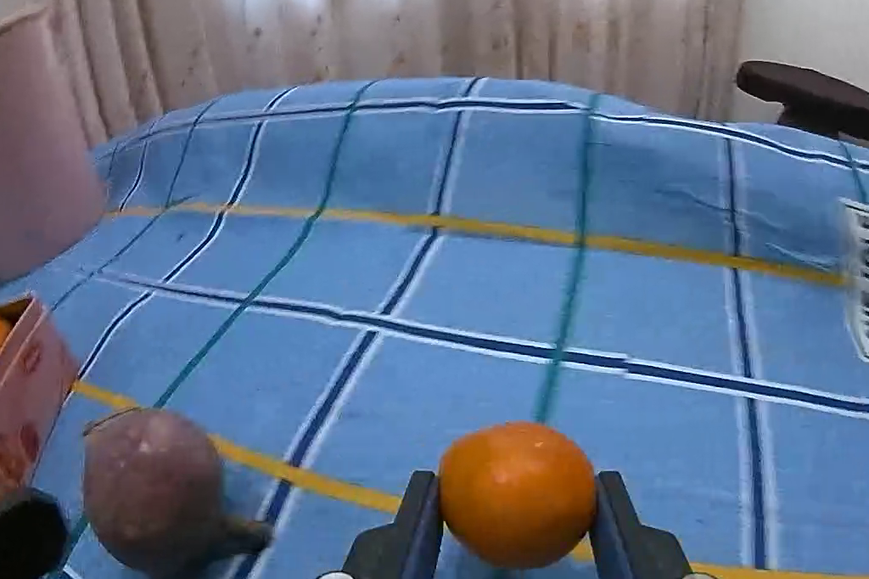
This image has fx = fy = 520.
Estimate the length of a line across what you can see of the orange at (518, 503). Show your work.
True size ≈ 3.4 cm
Edge pixels: (509, 422), (526, 569)
Size in the image = √((526 - 509)² + (569 - 422)²) = 148 px
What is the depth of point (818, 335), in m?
0.207
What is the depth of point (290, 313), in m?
0.227
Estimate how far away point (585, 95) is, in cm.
27.8
